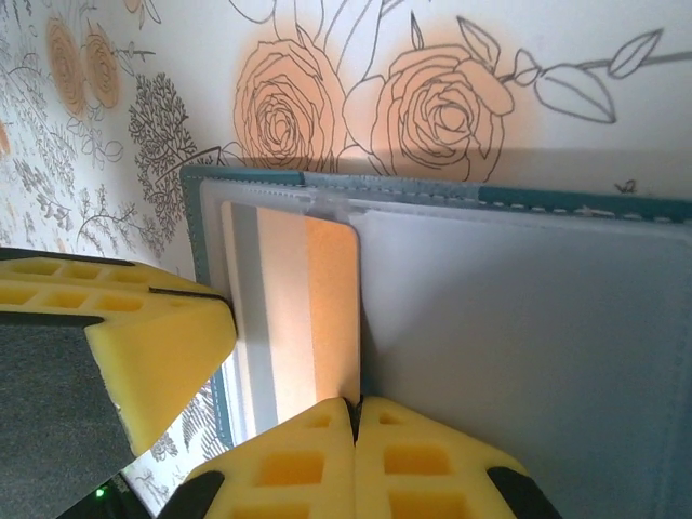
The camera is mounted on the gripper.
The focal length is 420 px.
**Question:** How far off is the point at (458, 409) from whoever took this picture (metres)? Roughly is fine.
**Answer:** 0.08 metres

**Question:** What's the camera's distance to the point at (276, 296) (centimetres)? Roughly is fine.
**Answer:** 11 centimetres

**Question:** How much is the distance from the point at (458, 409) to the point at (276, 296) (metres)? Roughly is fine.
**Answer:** 0.05 metres

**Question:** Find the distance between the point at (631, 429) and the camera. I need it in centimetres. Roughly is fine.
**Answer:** 6 centimetres

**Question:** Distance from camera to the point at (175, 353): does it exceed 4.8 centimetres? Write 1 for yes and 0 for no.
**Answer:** 1

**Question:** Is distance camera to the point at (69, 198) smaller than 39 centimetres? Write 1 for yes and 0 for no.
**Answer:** 1

